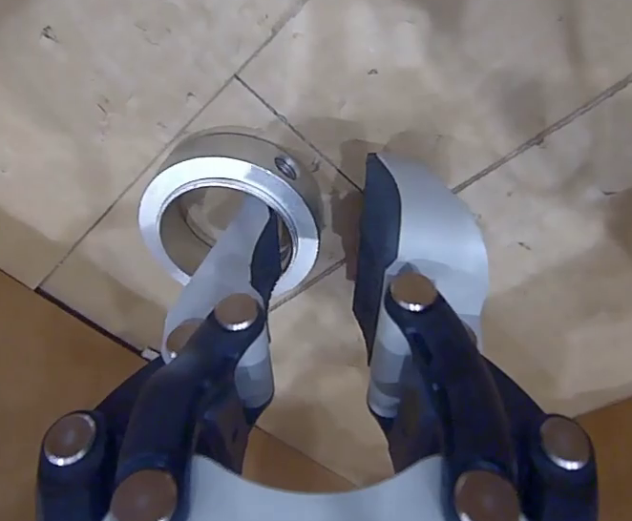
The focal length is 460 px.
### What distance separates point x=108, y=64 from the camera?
4.2in.

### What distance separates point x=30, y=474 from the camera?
5.8in.

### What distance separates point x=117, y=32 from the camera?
4.0in.

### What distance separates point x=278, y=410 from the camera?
8.0in.

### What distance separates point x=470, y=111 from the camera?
4.2in.

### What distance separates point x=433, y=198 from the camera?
4.0in.

